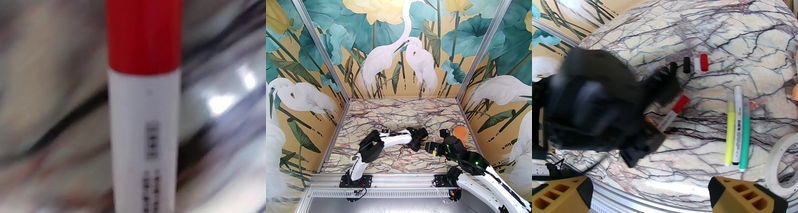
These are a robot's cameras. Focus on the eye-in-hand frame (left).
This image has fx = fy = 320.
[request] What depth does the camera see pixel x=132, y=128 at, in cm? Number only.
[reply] 6.5
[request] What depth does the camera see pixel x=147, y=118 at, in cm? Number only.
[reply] 6.3
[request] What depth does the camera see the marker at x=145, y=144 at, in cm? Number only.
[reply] 6.5
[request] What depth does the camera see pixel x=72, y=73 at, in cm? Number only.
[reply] 8.3
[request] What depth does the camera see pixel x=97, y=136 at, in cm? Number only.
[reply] 9.0
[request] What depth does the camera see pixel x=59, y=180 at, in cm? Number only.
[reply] 9.7
